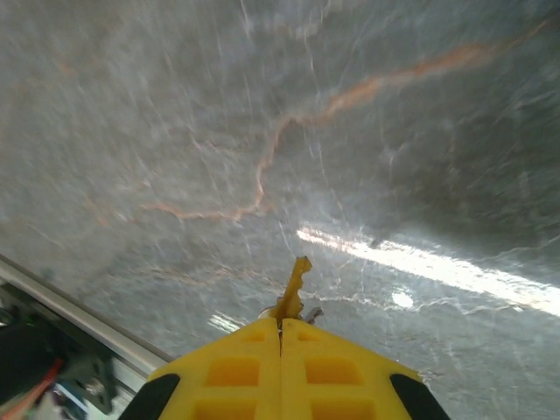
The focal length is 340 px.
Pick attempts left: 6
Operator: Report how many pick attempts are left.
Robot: 6 pick attempts
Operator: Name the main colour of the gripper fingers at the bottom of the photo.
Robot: Yellow
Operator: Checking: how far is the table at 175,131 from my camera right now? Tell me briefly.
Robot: Depth: 17.8 cm.
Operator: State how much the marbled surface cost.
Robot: Can't tell from the photo
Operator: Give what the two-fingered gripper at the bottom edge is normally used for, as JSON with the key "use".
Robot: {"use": "grasping and holding objects"}
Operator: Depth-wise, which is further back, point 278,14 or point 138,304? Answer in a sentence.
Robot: I think point 138,304.
